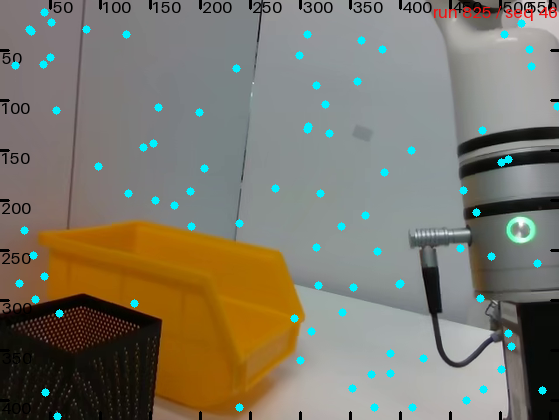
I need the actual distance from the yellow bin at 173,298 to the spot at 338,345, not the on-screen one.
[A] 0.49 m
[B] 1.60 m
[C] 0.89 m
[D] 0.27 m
[D]
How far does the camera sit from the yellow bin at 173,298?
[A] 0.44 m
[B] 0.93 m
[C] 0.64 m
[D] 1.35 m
[A]
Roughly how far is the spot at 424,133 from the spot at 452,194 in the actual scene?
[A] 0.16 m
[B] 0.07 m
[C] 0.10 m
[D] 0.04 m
[C]
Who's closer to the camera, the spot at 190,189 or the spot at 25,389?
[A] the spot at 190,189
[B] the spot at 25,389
[B]
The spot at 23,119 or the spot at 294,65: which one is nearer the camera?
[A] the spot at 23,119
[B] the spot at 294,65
[A]
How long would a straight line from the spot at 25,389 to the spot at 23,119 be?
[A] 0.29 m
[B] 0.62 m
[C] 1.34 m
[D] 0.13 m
[A]
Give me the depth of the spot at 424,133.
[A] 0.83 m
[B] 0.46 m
[A]
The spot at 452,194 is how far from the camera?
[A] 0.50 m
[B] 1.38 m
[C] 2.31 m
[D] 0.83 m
[D]
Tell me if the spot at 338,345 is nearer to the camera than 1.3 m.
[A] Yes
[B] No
[A]
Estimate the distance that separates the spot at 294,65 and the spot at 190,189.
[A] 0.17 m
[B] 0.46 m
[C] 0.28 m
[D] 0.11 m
[C]
